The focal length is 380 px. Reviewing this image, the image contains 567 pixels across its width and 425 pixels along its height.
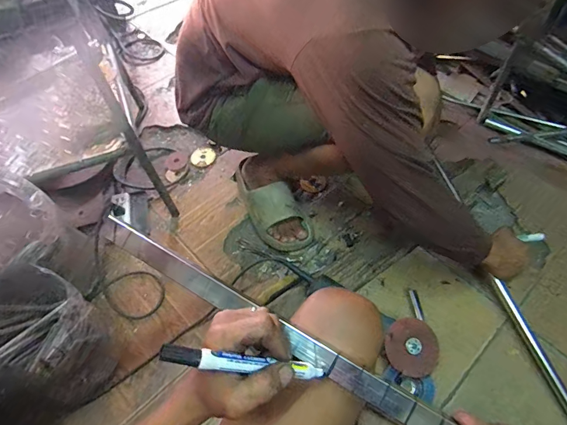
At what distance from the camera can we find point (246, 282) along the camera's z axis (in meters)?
0.881

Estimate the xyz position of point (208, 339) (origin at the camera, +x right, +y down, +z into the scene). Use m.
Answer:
(-0.063, 0.108, 0.329)

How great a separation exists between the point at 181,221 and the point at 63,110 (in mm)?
346

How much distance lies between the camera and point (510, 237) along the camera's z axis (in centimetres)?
83.8

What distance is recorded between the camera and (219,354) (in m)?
0.315

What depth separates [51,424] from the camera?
0.700 meters

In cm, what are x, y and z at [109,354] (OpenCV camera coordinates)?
(-34.0, 27.8, 77.0)

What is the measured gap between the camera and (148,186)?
1.030 metres

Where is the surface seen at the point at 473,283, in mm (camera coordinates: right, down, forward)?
(422, 158, 833)

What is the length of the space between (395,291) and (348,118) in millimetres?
442

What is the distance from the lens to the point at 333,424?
1.346 ft

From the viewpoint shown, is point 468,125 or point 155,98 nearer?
point 468,125

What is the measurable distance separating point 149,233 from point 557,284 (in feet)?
3.223

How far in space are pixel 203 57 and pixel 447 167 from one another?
0.712m

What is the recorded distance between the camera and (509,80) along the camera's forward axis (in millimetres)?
1094

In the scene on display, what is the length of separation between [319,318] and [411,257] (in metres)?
0.508

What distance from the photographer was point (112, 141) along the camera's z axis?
79.8 cm

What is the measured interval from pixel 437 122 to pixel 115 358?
0.941m

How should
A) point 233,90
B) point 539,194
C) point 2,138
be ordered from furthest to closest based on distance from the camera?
point 539,194 > point 2,138 > point 233,90

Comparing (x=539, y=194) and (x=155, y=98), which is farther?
(x=155, y=98)

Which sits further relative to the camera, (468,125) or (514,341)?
(468,125)

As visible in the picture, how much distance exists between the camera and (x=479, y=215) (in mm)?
982

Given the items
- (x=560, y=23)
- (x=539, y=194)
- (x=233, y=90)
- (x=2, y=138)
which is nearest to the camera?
(x=233, y=90)
